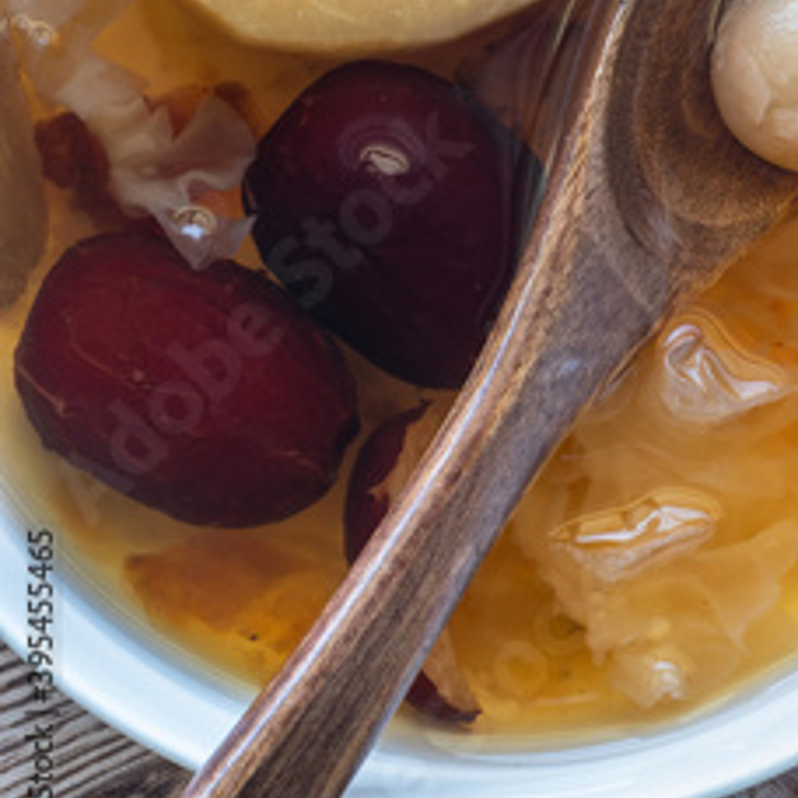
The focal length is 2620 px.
Camera distance of the red date near (183,383)?
(1) 11.0 centimetres
(2) 24.2 centimetres
(2)
How far back from the lens is the spot at pixel (68,537)?
(1) 25.2 centimetres
(2) 13.2 centimetres
(1)
Can you tell how far the spot at pixel (19,222) is from the camera?
(1) 25.2 centimetres
(2) 14.0 centimetres
(1)
Tell me the distance between the camera and the spot at pixel (705,75).
(1) 49.2 centimetres
(2) 6.7 centimetres
(3) 25.3 centimetres
(4) 13.0 centimetres
(3)
